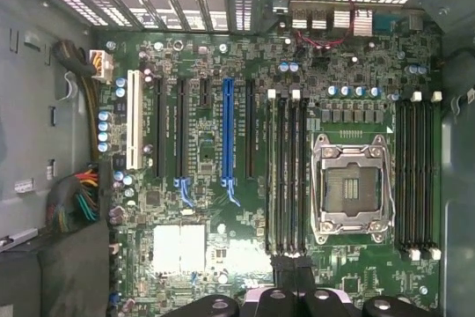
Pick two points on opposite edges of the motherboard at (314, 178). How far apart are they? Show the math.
Physical span ≈ 30.5 cm
Edges: (113, 182), (438, 177)
Span in the image = √((438 − 113)² + (182 − 177)²) = 325 px
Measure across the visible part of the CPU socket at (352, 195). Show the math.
Physical span ≈ 8.3 cm
Edges: (352, 144), (352, 232)
Span in the image = 232 − 144 = 88 px
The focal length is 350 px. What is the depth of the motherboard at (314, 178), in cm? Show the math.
Depth = focal length × physical span / span in the image = 350 × 30.5 / 325 = 32.8 cm
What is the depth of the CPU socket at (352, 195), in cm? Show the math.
Depth = focal length × physical span / span in the image = 350 × 8.3 / 88 = 33.0 cm
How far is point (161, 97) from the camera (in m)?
0.311
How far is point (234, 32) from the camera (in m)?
0.317
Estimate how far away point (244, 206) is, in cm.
32.2
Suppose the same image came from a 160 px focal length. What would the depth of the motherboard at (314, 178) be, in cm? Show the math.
Depth = focal length × physical span / span in the image = 160 × 30.5 / 325 = 15.0 cm
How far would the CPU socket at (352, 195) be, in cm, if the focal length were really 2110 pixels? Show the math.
Depth = focal length × physical span / span in the image = 2110 × 8.3 / 88 = 199.0 cm
